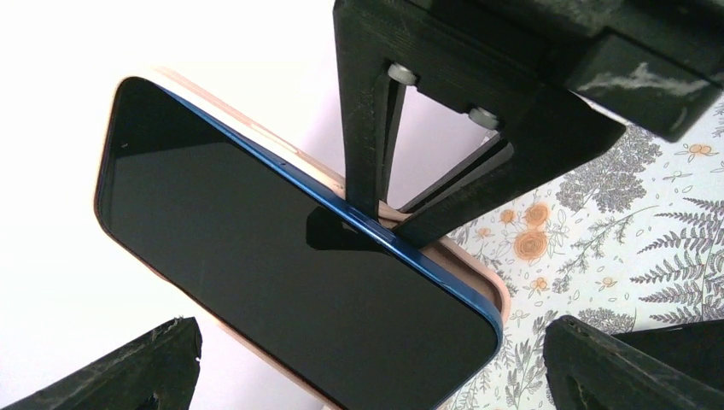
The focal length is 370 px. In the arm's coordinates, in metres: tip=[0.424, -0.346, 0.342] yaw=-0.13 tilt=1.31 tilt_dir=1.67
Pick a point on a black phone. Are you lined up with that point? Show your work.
Black phone: at (365, 319)
Spot straight below the gripper: (444, 375)
Error right in the image ≈ -0.012 m
Error up in the image ≈ 0.015 m
Image right, in the arm's axes = (cos(yaw), sin(yaw)) = (cos(-0.13), sin(-0.13)) = (0.992, -0.130)
Image up, in the arm's axes = (-sin(yaw), cos(yaw)) = (0.130, 0.992)
Move = error right · image right + error up · image up = -0.012 · (0.992, -0.130) + 0.015 · (0.130, 0.992) = (-0.010, 0.016) m
Target = tip + move = (0.424, -0.346) + (-0.010, 0.016) = (0.414, -0.330) m
Distance to move = √((-0.010)² + 0.016²) = 0.019 m
Lined up (within 0.02 m)? 0.019 < 0.02, so yes
